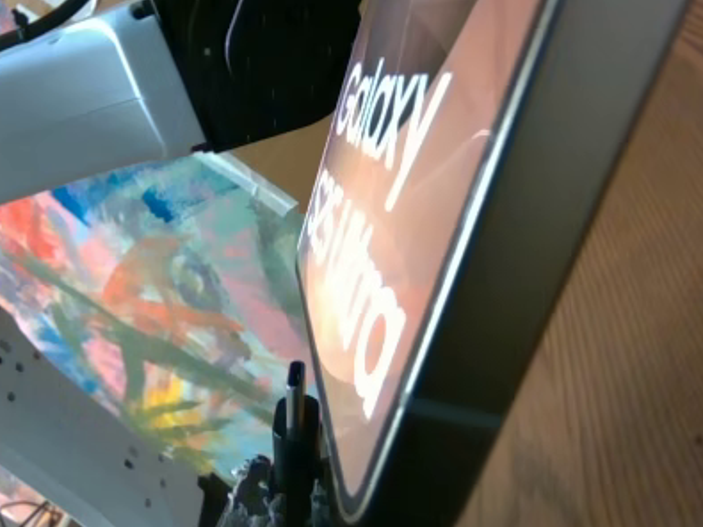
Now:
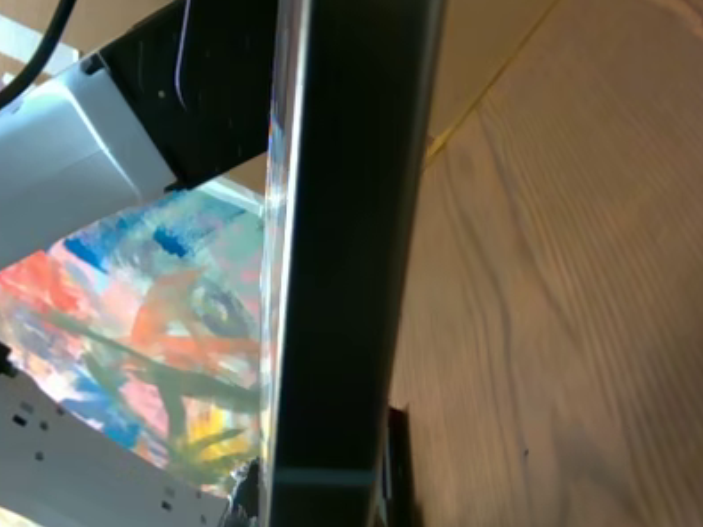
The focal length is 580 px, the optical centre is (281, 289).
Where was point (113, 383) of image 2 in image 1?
[76, 337]
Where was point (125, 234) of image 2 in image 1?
[114, 189]
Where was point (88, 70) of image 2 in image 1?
[136, 14]
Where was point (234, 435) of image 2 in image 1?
[189, 407]
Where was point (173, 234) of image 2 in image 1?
[163, 198]
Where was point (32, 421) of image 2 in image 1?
[9, 360]
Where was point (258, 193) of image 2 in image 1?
[258, 168]
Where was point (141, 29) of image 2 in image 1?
out of view
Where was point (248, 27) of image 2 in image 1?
[308, 0]
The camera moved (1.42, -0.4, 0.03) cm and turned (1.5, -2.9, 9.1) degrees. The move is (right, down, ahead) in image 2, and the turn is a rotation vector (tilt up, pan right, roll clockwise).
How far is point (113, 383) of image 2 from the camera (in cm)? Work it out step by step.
Same point in image 1: (76, 337)
Lens distortion: small
Without the rotation = (76, 337) rotated by (-1.5, 2.9, -9.1) degrees = (119, 381)
Disparity in x = 119 − 113 = 6 px, too small to triangulate
Depth ≈ 118.9 cm
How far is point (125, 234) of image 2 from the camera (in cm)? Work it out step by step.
Same point in image 1: (114, 189)
Lens distortion: small
Without the rotation = (114, 189) rotated by (-1.5, 2.9, -9.1) degrees = (134, 231)
Disparity in x = 134 − 125 = 9 px, too small to triangulate
Depth ≈ 93.8 cm
